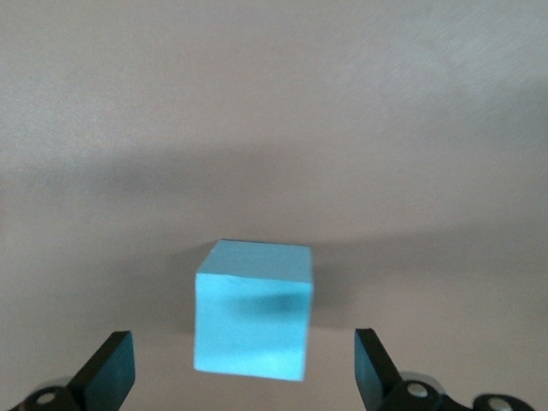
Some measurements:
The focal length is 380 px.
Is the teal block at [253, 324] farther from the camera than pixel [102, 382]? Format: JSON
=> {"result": true}
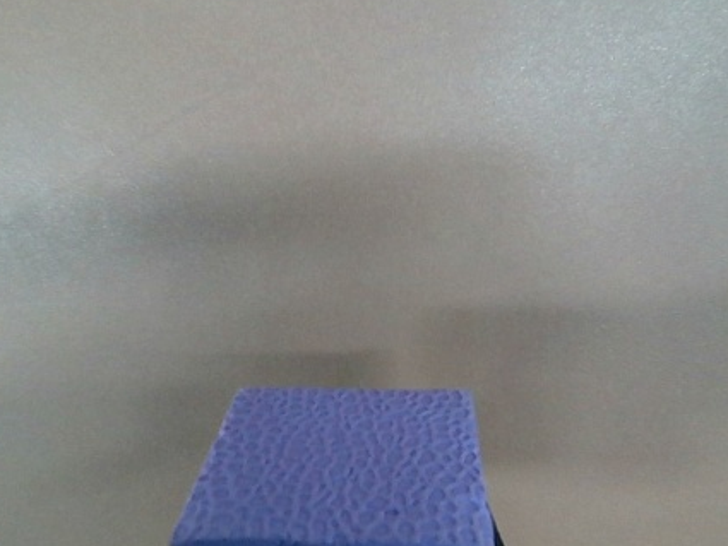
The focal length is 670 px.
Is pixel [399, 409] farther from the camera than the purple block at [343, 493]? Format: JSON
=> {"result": true}
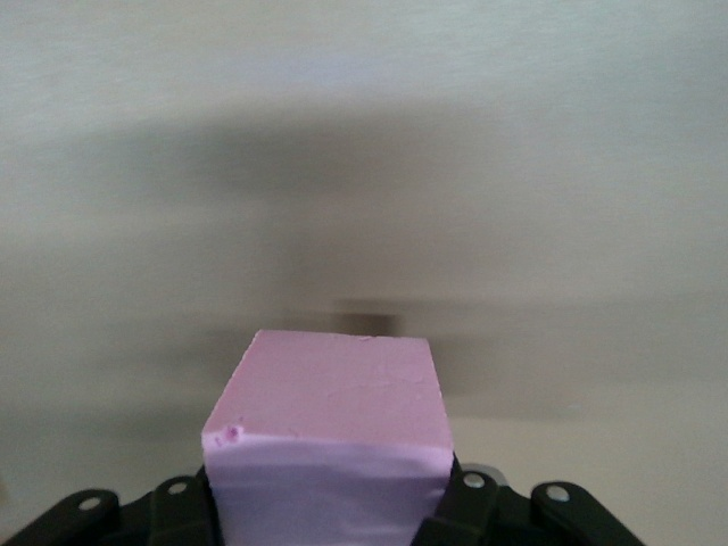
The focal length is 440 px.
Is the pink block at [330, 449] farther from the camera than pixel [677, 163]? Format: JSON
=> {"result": false}
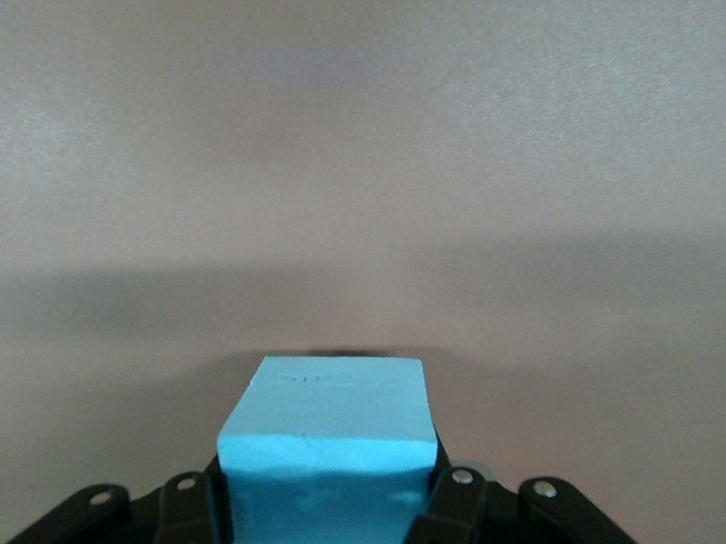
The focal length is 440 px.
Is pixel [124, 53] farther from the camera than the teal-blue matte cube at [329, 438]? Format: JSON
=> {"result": true}
